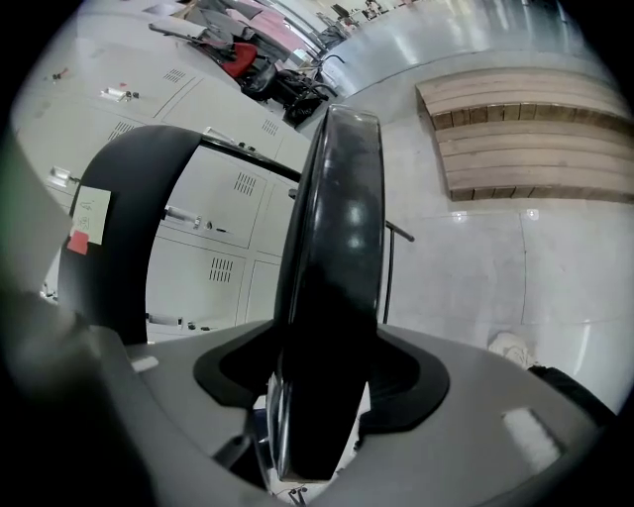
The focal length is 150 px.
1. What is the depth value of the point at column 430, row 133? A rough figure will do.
Roughly 62 centimeters
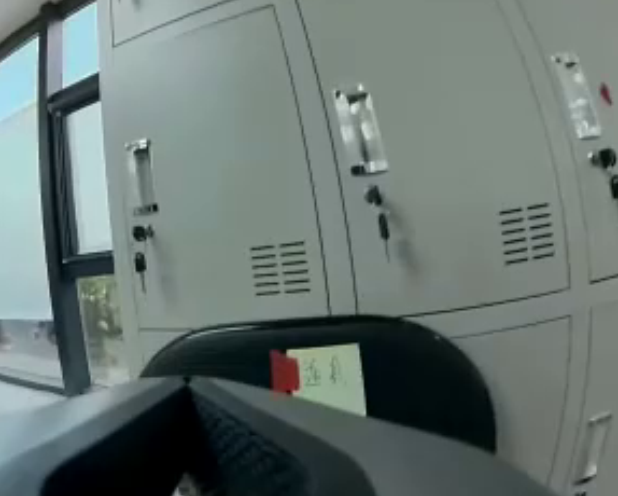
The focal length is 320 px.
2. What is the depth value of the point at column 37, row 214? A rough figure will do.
Roughly 123 centimeters
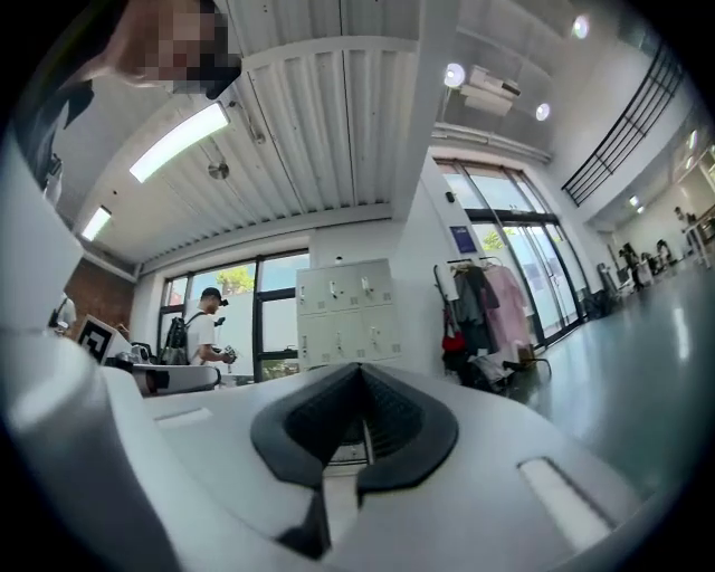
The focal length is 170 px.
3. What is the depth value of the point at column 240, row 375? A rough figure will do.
Roughly 189 centimeters
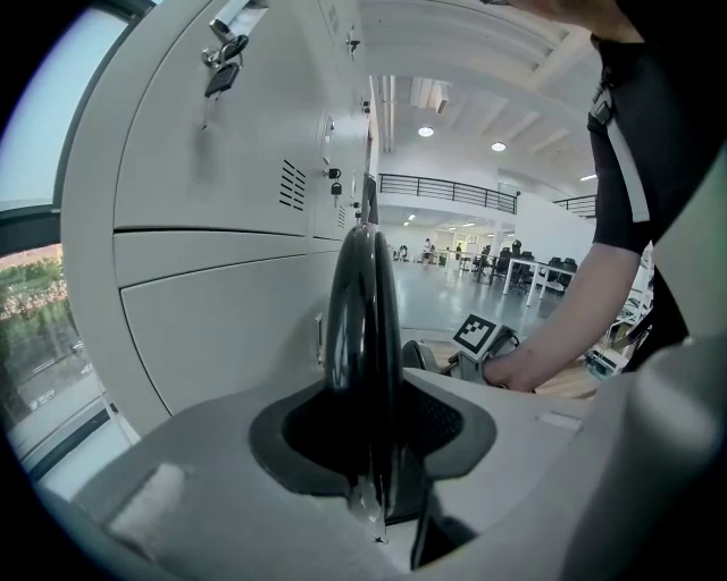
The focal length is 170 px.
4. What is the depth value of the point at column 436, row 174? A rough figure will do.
Roughly 629 centimeters
